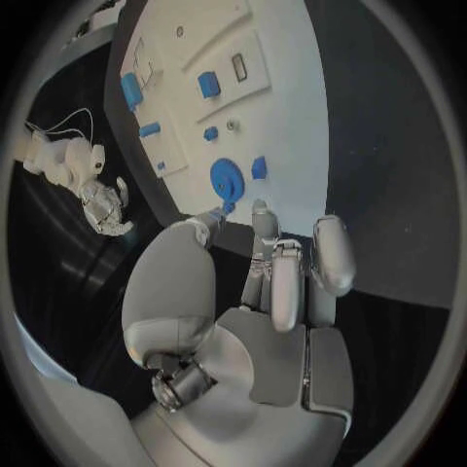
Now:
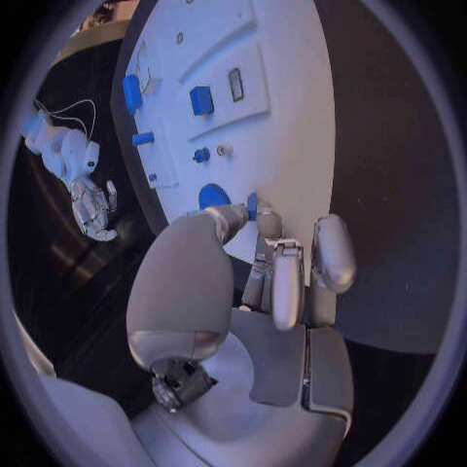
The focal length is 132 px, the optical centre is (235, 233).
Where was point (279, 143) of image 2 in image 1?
[281, 112]
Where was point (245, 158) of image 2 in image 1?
[252, 129]
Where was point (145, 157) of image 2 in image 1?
[150, 148]
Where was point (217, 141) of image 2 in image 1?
[225, 118]
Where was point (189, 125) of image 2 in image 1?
[196, 108]
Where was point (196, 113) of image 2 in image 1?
[202, 96]
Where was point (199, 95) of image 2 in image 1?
[205, 80]
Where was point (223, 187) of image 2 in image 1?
[233, 159]
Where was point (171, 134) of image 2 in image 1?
[178, 120]
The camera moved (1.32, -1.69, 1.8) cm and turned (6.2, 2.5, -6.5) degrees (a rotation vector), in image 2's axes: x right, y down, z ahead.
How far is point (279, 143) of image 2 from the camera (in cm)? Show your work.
Match in image 1: (281, 112)
Lens distortion: too large to triangulate
Depth ≈ 10.1 cm
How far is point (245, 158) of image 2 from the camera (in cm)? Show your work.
Match in image 1: (252, 129)
Lens distortion: too large to triangulate
Depth ≈ 12.8 cm
